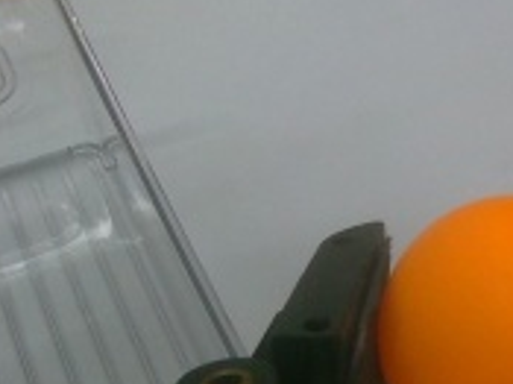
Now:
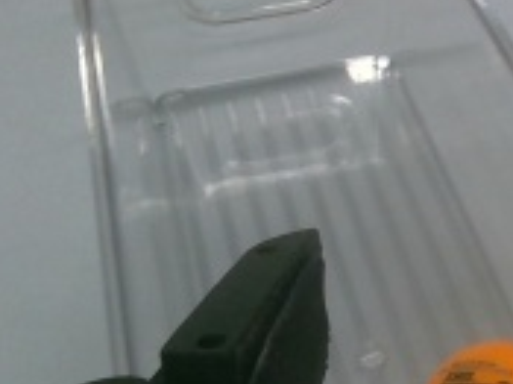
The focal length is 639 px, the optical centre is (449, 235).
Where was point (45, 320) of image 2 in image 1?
out of view
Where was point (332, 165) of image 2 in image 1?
[29, 272]
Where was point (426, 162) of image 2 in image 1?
[137, 254]
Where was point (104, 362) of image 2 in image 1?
out of view
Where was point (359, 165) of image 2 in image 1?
[60, 268]
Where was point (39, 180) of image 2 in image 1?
out of view
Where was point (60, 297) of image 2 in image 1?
out of view
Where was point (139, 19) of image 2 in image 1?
out of view
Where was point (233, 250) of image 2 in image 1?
out of view
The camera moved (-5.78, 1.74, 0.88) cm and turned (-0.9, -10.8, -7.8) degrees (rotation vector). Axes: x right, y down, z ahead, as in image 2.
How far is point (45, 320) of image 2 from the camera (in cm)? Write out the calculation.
Same point in image 1: out of view, so can't triangulate
Depth by eye ≈ 19.0 cm
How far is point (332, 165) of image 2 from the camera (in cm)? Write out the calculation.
Same point in image 1: (29, 272)
Lens distortion: small
With the camera's turn undone = (29, 272) rotated by (0.9, 10.8, 7.8) degrees = (184, 215)
Parallax in x = 184 - 332 = -148 px
Pixels from centre = 184 - 449 = -265 px
Depth = (focal length * move right - pixels from centre * move ahead) / parallax = (639 * (-5.78) - (-265) * 0.88) / (-148) = (-3693.42 - (-233.2)) / (-148) = -3460.22 / (-148) = 23.4 cm
